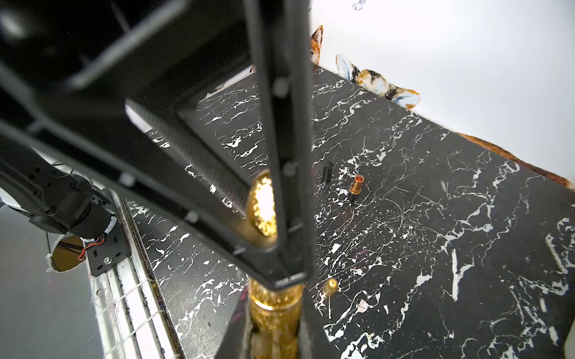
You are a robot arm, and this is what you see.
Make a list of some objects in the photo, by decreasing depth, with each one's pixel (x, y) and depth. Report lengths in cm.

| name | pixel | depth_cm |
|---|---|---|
| small black cylinder | [328, 168] | 45.1 |
| copper cylinder | [355, 188] | 38.0 |

